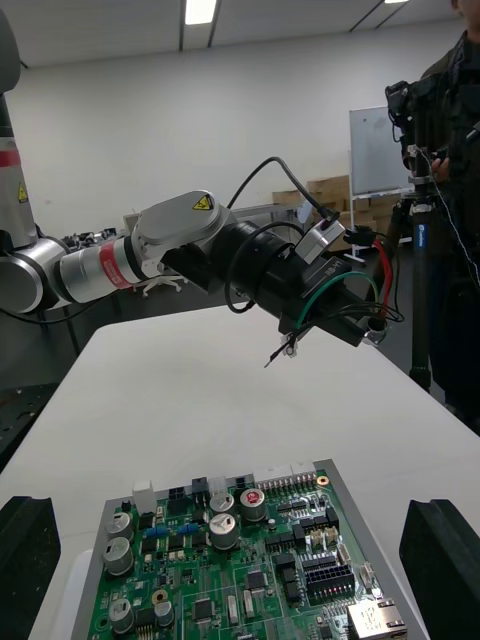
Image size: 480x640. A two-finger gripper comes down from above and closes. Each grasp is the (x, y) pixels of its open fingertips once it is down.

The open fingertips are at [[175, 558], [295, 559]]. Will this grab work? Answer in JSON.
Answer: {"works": false, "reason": "slips"}

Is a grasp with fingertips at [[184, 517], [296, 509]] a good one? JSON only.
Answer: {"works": true}

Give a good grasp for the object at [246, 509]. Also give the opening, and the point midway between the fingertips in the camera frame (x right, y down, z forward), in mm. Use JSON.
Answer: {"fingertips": [[195, 532], [282, 513]], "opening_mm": 63, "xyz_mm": [3, 143, 277]}

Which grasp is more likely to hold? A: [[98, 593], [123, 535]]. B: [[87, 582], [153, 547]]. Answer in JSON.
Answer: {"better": "B", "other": "blocked"}

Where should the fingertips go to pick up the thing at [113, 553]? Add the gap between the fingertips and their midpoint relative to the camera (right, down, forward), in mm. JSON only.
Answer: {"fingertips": [[96, 565], [147, 558]], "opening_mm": 34, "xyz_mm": [-75, 161, 260]}

